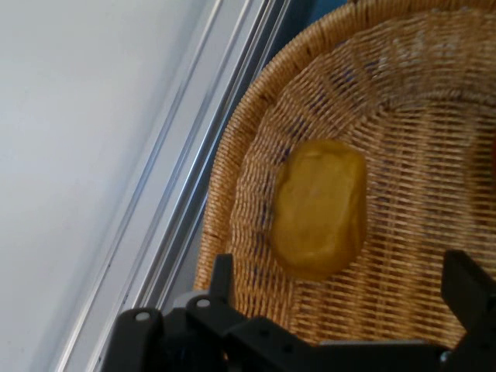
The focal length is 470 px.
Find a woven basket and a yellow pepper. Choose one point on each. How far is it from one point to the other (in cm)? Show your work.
Woven basket: pixel (390, 77), depth ≈ 33.5 cm
Yellow pepper: pixel (319, 225), depth ≈ 29.2 cm
Difference in the image plane ≈ 11.6 cm
Depth difference = 33.5 - 29.2 = 4.3 cm
Distance = √(difference in the image plane² + depth difference²) = √(11.6² + 4.3²) = 12.4 cm
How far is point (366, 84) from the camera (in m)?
0.337
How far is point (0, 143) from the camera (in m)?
0.413
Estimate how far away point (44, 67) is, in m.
0.426
